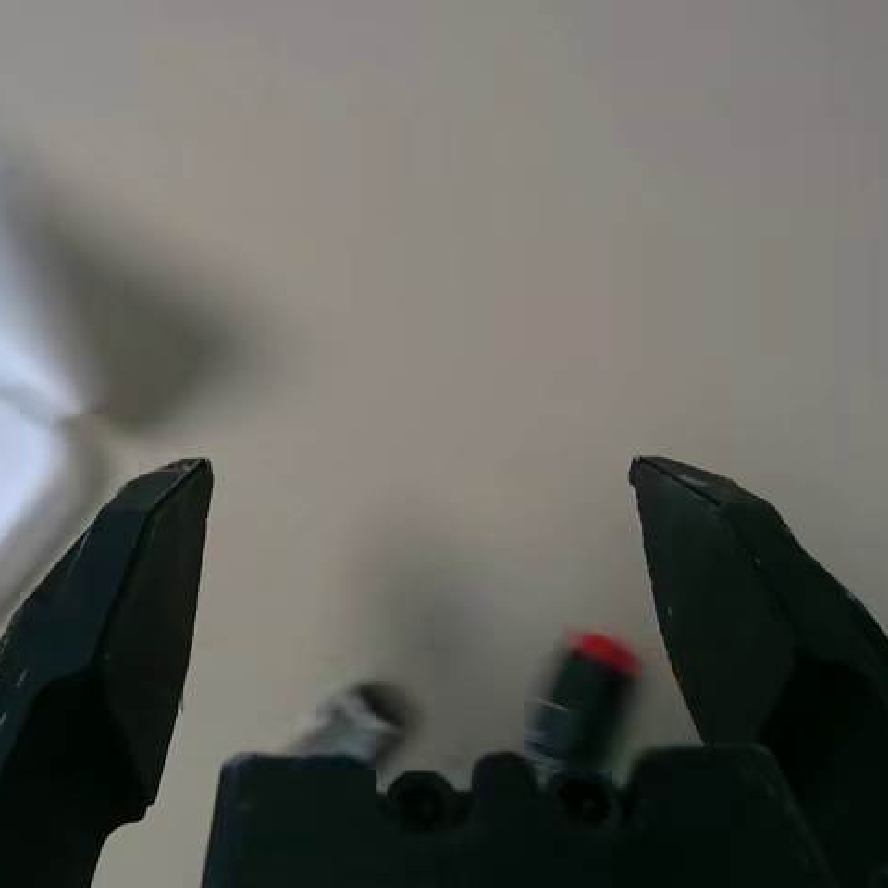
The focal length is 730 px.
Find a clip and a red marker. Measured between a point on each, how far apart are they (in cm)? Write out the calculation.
Clip: at (348, 724), depth ≈ 17.7 cm
Red marker: at (579, 687), depth ≈ 17.1 cm
Gap across the image ≈ 5.6 cm
Depth gap = 17.7 - 17.1 = 0.6 cm
Distance = √(gap across the image² + depth gap²) = √(5.6² + 0.6²) = 5.6 cm
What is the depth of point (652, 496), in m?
0.112
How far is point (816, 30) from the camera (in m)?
0.236
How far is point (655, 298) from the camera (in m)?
0.211
